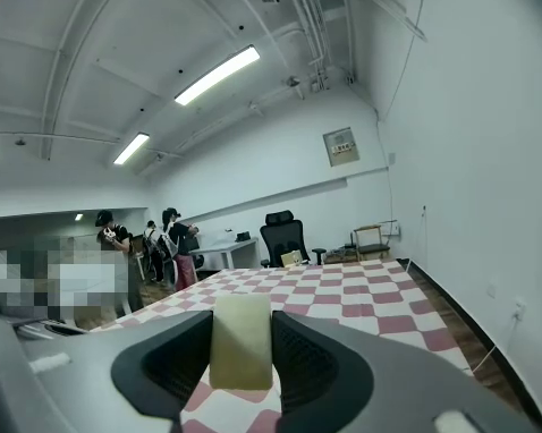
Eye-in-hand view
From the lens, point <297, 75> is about 2.3 m away.
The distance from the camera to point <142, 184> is 4.1 m.
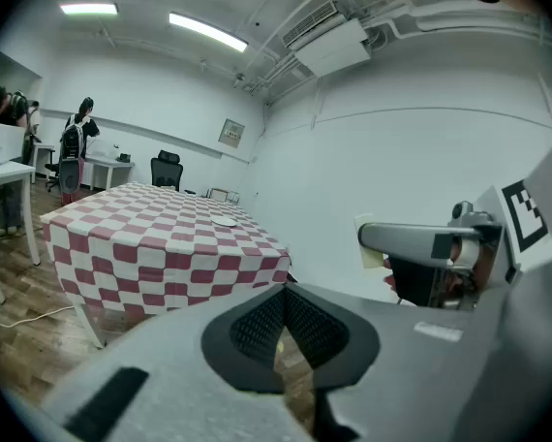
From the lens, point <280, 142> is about 2.5 m away.
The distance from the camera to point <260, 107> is 2.9 m.
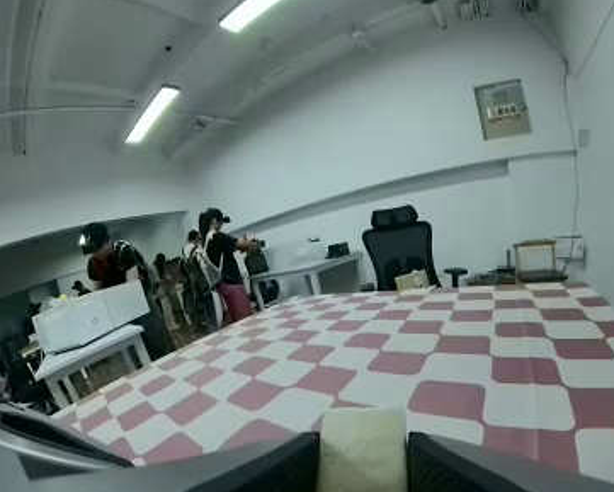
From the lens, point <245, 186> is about 4.1 m away.
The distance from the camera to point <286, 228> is 3.8 m.
